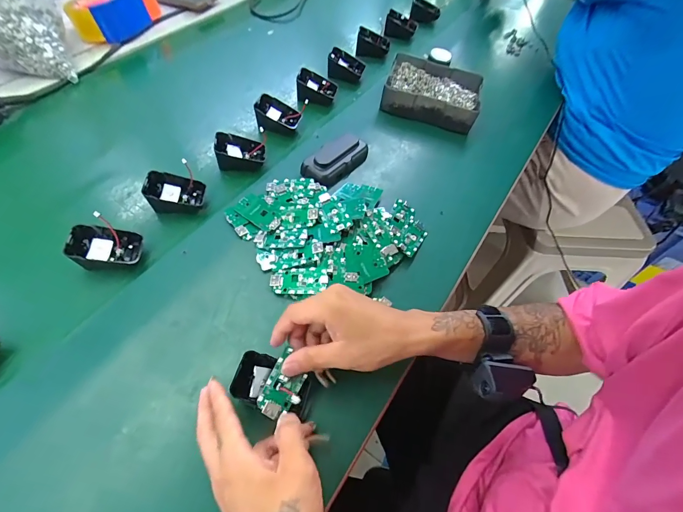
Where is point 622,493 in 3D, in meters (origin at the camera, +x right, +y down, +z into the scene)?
(0.232, 0.196, 0.290)

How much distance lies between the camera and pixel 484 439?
50.2cm

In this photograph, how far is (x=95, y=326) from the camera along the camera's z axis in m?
0.37

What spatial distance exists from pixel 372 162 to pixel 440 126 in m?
0.15

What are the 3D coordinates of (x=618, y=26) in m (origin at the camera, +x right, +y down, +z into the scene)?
(0.484, -0.400, 0.613)

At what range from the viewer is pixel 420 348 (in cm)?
31.9

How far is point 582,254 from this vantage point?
83.8 centimetres

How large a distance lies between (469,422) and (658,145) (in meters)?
0.64

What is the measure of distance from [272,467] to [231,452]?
0.03 metres

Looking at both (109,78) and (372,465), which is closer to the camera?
(372,465)

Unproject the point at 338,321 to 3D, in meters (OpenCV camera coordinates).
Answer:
(-0.002, 0.057, 0.307)

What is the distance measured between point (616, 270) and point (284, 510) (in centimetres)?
97.6

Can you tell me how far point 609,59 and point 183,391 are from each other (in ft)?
2.81

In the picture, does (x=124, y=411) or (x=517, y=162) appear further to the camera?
(x=517, y=162)

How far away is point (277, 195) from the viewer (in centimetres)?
46.6

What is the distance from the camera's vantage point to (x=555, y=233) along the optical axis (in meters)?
0.84

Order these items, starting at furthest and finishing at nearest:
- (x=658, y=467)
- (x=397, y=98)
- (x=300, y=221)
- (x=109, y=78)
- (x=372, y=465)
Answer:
1. (x=109, y=78)
2. (x=397, y=98)
3. (x=372, y=465)
4. (x=300, y=221)
5. (x=658, y=467)

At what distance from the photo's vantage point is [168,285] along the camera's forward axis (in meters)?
0.39

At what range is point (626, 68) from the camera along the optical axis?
64.2 centimetres

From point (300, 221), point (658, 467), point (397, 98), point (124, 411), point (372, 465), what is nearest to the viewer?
point (658, 467)

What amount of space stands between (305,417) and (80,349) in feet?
0.79

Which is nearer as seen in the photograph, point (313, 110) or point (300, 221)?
point (300, 221)

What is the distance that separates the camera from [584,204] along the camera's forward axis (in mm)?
753
